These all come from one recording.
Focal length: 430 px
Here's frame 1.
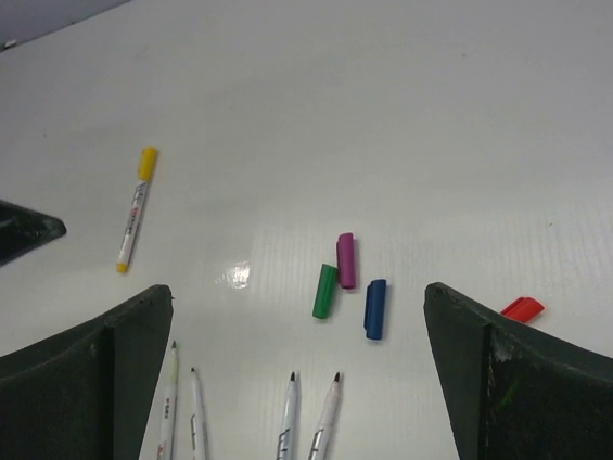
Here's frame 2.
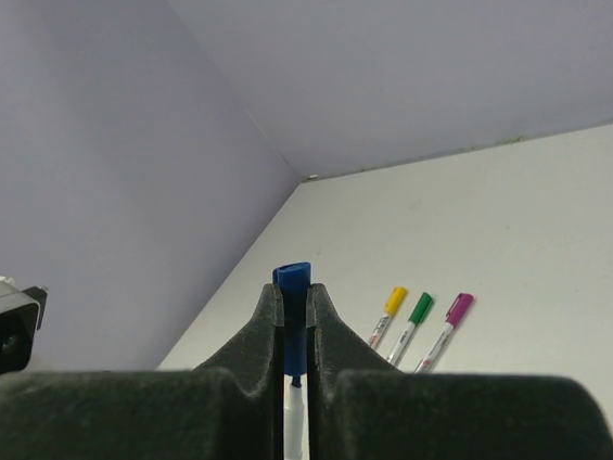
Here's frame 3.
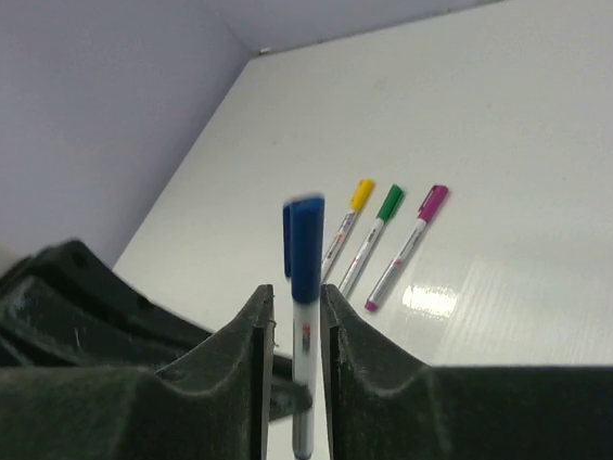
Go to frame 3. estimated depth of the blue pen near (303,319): 159 mm
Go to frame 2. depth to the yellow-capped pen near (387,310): 511 mm
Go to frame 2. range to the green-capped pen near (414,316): 479 mm
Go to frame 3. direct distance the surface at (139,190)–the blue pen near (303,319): 699 mm
